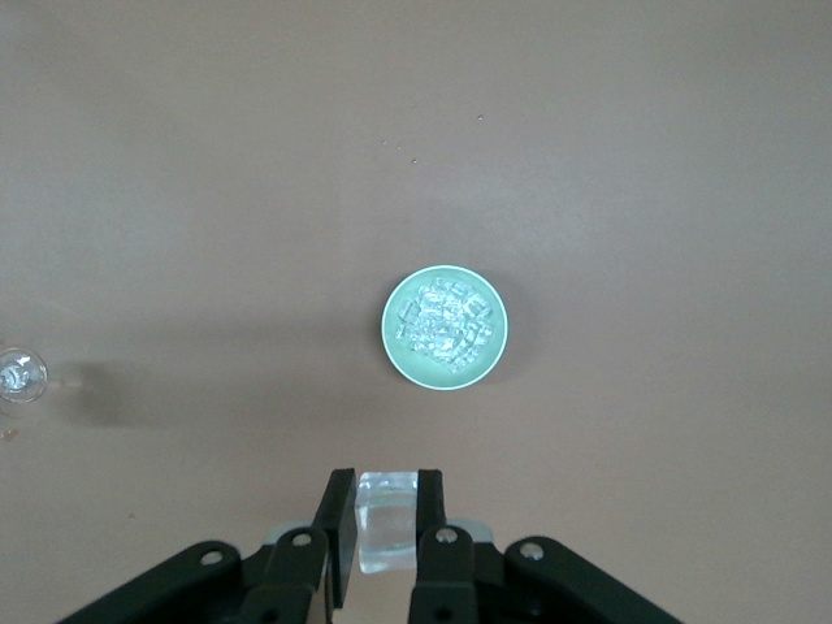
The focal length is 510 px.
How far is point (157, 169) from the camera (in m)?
0.582
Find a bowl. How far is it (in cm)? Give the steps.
Pixel: (429, 373)
Edges: (381, 327), (507, 327)
Apparent size = 507 - 381 = 126 px
Physical size: about 13.7 cm
Depth = focal length * physical size / apparent size = 510 * 13.7 / 126 = 55.5 cm
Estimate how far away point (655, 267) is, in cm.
57.7
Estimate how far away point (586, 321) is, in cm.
58.6
